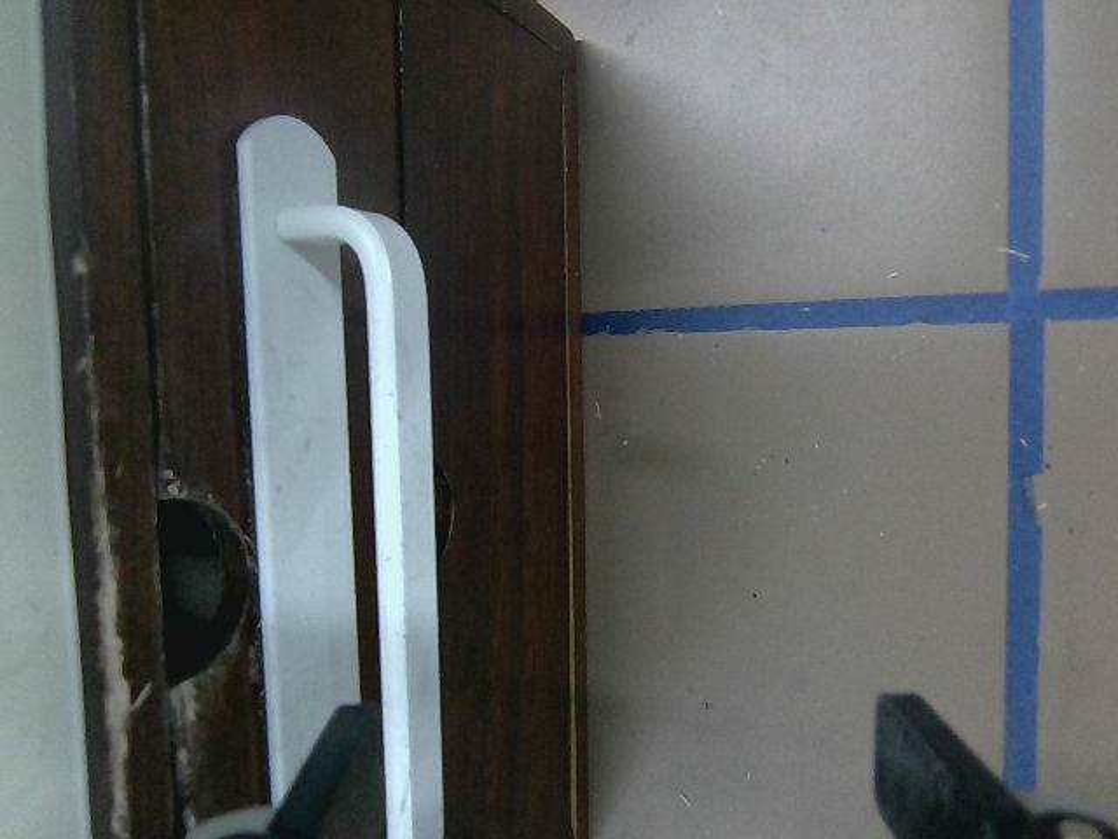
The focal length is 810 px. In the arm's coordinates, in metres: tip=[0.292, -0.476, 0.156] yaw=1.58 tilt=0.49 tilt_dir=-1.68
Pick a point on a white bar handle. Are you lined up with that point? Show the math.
White bar handle: at (292, 219)
Spot straight below the gripper: (795, 559)
Offset right in the image ≈ -0.073 m
Offset up in the image ≈ 0.104 m
Image right, in the arm's axes = (cos(yaw), sin(yaw)) = (cos(1.58), sin(1.58)) = (-0.009, 1.000)
Image up, in the arm's axes = (-sin(yaw), cos(yaw)) = (-1.000, -0.009)
Move = offset right × image right + offset up × image up = -0.073 × (-0.009, 1.000) + 0.104 × (-1.000, -0.009) = (-0.103, -0.074) m
New position = tip + move = (0.292, -0.476) + (-0.103, -0.074) = (0.189, -0.550) m
Distance to move = √((-0.103)² + (-0.074)²) = 0.127 m
Lined up (within 0.02 m)? 0.127 ≥ 0.02, so no
